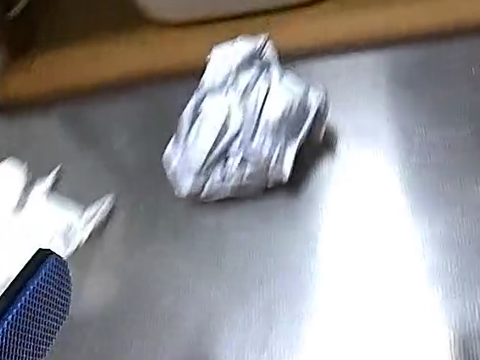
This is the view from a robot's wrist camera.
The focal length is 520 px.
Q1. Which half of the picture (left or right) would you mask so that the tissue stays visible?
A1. right

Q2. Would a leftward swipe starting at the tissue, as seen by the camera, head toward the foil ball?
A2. no

